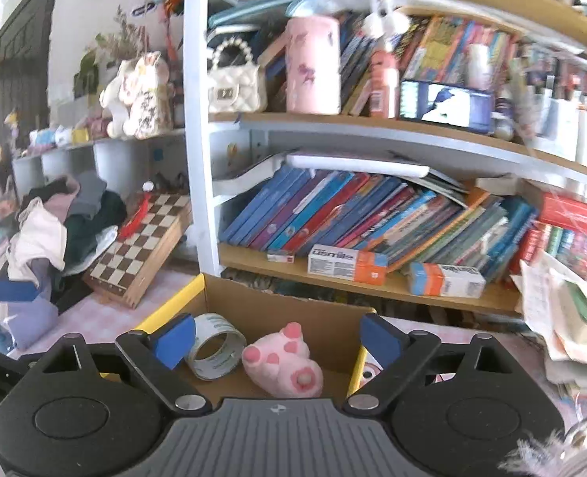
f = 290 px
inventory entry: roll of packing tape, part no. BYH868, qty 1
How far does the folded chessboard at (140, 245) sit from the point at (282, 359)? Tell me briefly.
Around 38.4 centimetres.
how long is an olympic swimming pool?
an olympic swimming pool is 50 metres long.
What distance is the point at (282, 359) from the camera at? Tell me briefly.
Looks like 32.0 centimetres.
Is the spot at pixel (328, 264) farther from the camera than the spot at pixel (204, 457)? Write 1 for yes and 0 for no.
1
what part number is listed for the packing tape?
BYH868
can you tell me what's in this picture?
a black gripper is in front of an open cardboard box holding a pink plush toy and a roll of tape, with shelves of books, a checkered board and a pile of clothes behind it.
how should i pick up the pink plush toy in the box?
squeeze it gently around its middle
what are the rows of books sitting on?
wooden shelves
